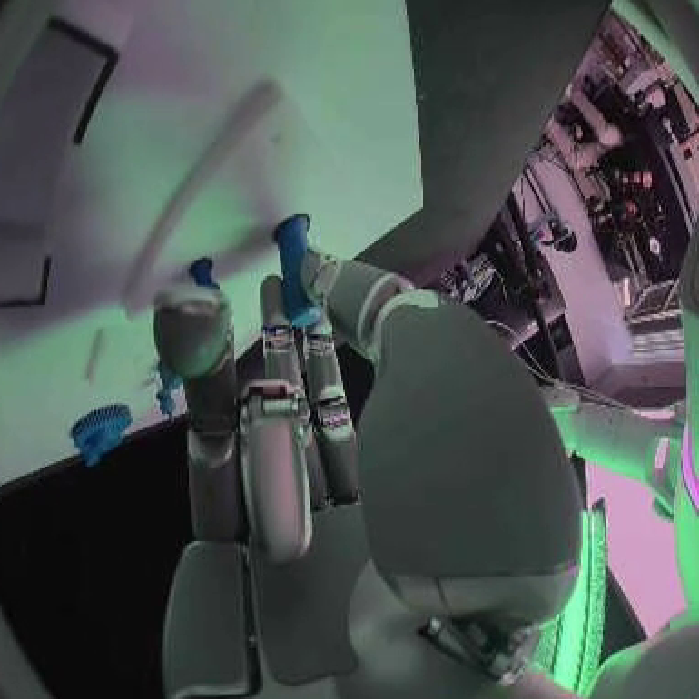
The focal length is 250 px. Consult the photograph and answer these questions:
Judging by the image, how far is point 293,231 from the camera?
116mm

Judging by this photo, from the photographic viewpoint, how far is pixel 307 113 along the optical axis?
7.7cm

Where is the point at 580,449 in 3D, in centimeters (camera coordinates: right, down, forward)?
(43.0, 15.0, 31.1)

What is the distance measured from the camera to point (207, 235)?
0.095 metres

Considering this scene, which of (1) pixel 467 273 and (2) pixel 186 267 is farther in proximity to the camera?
(1) pixel 467 273

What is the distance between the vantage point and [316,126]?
8.5 centimetres

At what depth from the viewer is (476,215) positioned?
30.7 centimetres

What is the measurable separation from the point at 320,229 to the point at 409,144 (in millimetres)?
70

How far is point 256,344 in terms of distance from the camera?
10.72 inches

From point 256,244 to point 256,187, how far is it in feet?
0.106

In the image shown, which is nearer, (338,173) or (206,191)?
(206,191)

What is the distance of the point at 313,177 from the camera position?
0.355 feet

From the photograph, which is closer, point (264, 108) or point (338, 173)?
point (264, 108)

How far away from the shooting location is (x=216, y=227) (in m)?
0.095

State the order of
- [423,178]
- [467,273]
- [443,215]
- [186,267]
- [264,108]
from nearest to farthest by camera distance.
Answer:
[264,108] → [186,267] → [423,178] → [443,215] → [467,273]

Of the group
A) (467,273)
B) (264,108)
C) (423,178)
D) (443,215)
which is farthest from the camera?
(467,273)

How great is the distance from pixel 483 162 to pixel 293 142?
0.186 m

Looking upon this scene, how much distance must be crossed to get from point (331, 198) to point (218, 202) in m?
0.066

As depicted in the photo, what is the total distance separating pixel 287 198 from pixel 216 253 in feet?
0.133

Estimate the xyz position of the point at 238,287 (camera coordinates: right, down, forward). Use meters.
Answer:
(-0.071, -0.032, 0.146)

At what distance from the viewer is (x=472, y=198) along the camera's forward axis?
0.243 meters

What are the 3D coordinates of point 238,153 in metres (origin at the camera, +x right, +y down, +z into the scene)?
(-0.042, -0.058, 0.075)

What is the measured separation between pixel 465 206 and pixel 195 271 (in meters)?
0.285
